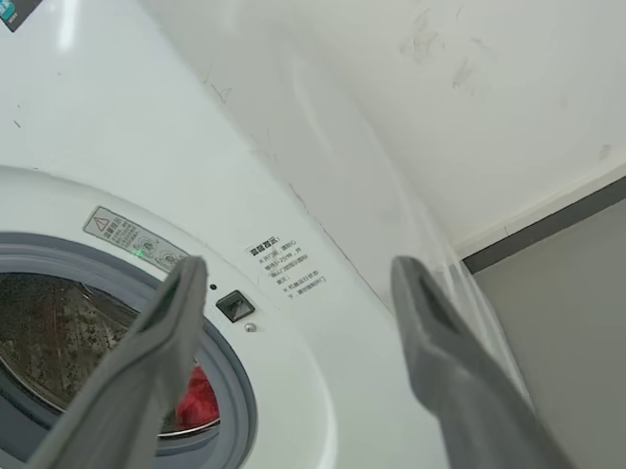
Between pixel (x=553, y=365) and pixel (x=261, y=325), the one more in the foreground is pixel (x=261, y=325).
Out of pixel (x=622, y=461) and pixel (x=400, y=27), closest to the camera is pixel (x=622, y=461).
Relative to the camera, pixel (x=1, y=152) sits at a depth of 287mm.
